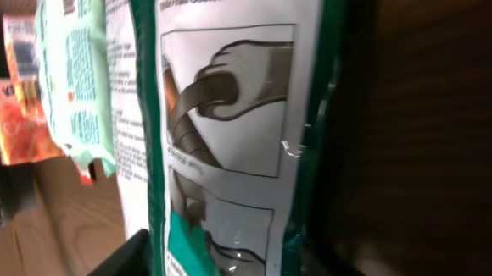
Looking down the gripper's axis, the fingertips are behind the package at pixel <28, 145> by 151 millimeters.
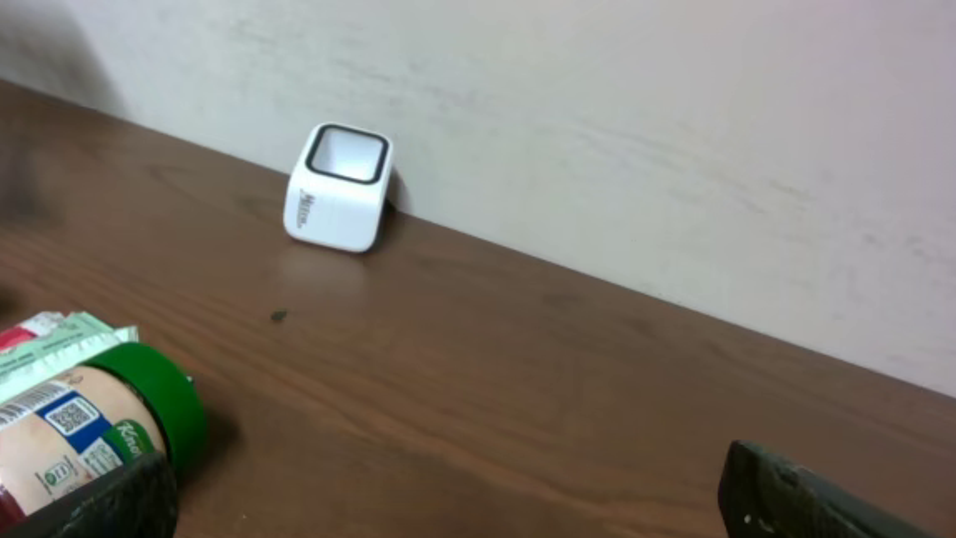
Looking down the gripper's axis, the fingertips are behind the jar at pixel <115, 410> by 109 millimeters.
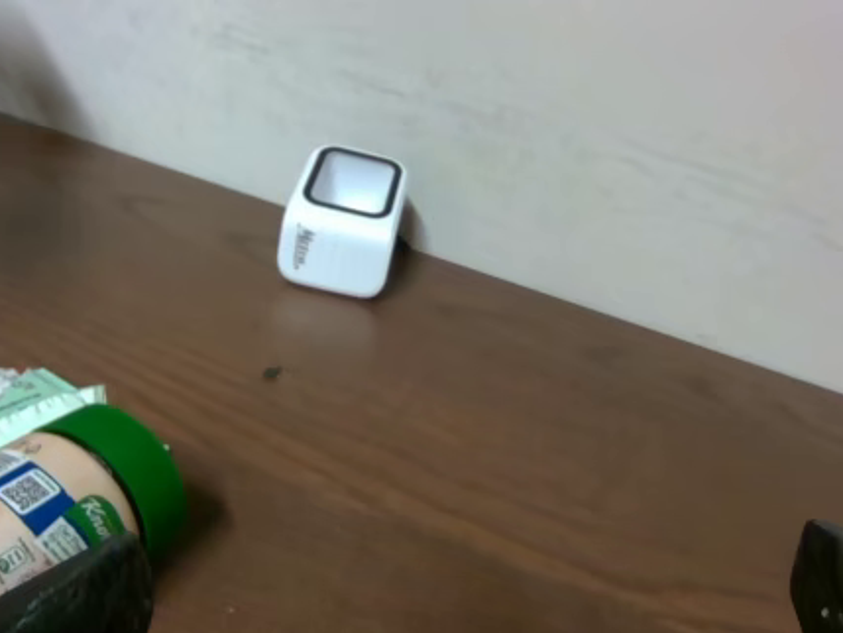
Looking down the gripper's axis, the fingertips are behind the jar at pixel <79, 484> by 109 millimeters.
